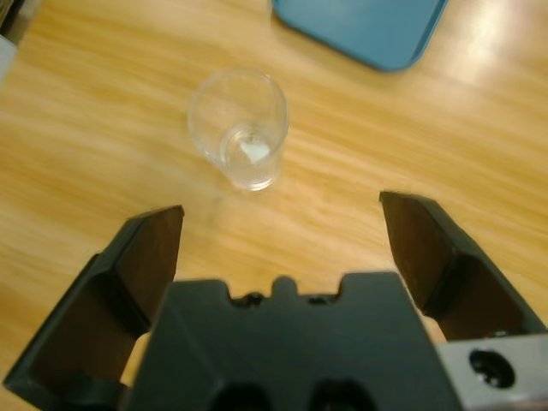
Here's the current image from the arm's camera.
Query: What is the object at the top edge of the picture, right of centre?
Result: A blue tray
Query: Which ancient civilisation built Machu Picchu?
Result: The Inca
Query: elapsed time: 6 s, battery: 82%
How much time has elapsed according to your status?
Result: The elapsed time is 6 seconds.
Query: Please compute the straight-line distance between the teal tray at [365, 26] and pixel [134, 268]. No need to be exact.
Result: About 32 cm.
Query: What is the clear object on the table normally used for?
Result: Holding drinks
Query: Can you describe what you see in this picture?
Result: My open gripper is above a light wooden surface with a clear cup on it and part of a blue tray near the top edge.
